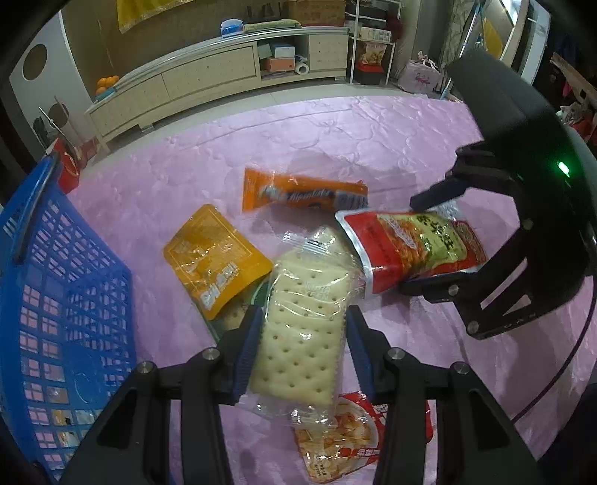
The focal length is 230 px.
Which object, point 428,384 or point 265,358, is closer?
point 428,384

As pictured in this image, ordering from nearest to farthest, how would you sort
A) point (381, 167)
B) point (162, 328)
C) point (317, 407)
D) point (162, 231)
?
point (317, 407) → point (162, 328) → point (162, 231) → point (381, 167)

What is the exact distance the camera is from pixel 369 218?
0.525 feet

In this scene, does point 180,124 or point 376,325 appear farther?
point 180,124

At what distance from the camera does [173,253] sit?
0.559 ft

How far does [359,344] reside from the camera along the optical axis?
0.088 meters

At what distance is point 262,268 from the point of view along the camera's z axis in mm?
154

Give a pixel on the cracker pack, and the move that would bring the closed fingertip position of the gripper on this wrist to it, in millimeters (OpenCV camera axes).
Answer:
(304,321), offset (2, 0, -22)

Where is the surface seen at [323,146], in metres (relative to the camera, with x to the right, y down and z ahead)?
(0.024, -0.115, 0.233)

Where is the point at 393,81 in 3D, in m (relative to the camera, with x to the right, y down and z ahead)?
(0.661, -1.220, 1.222)

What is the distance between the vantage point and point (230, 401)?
0.062 metres

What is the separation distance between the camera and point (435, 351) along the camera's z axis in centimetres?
13.5

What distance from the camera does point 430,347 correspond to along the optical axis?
0.137 m

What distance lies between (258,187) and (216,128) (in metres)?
0.167

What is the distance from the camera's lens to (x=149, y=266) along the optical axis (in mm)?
171

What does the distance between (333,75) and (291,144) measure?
1425 mm

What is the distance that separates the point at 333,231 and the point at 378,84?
163.0 centimetres

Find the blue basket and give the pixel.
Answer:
(56, 299)

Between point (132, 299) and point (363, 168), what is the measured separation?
252 millimetres
